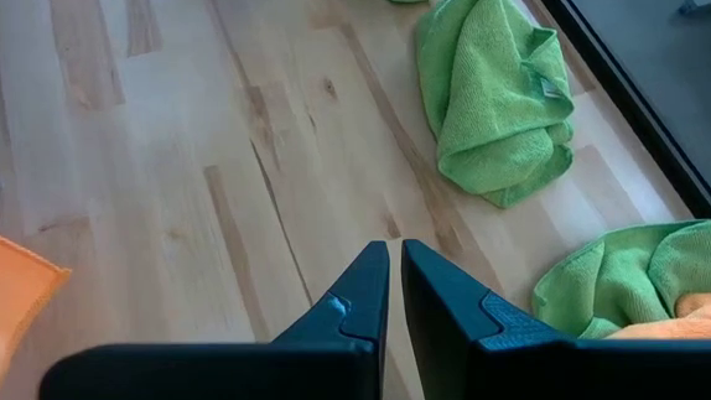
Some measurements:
is the spot at pixel (152, 135) closer than 640 mm to the camera
Answer yes or no.
Answer: yes
Along the viewing direction, how far away is the spot at pixel (486, 310) in millimetres? Just the number.
Answer: 68
If I'm looking through this camera, how far away is the spot at pixel (347, 234) in millimetres? Just the number.
Answer: 323
What's the length of the vector from the spot at pixel (406, 56) to the spot at pixel (369, 120) in millimetres? Just the number.
Answer: 88
Between the spot at pixel (486, 310) and the spot at pixel (152, 135), how far is it in millimetres? Just the number.
Answer: 336
